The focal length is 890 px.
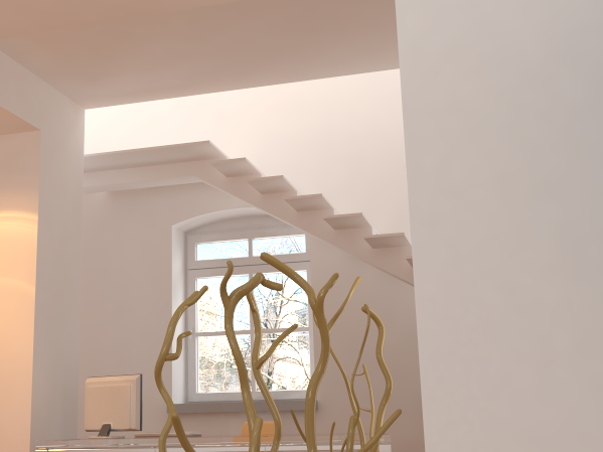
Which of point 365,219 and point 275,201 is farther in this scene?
point 275,201

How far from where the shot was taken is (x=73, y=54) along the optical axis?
621 centimetres

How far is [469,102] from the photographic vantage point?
122 centimetres

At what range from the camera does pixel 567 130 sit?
3.87 feet

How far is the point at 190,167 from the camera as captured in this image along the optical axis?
7.58 metres

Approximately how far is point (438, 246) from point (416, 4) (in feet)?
1.14

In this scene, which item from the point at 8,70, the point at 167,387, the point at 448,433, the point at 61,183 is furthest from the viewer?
the point at 167,387

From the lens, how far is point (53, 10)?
15.3ft

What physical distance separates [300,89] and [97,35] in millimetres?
2678

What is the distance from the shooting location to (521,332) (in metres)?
1.14

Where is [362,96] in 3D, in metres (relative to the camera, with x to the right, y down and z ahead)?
(0.55, -1.17, 8.07)

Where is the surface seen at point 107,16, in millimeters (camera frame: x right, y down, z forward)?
(-1054, -1137, 4762)

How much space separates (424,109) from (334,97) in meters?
6.97

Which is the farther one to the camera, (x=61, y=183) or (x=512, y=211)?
(x=61, y=183)

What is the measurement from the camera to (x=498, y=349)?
115cm

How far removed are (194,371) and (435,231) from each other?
7289mm

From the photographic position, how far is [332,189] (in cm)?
796

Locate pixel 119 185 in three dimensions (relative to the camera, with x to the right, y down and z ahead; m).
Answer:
(-1.61, -0.36, 7.79)

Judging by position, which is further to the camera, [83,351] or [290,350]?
[290,350]

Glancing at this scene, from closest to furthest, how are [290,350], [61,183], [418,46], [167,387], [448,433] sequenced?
[448,433] → [418,46] → [61,183] → [167,387] → [290,350]

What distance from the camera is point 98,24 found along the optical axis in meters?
5.76

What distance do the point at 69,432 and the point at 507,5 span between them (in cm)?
607

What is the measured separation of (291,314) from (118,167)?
3.11 meters
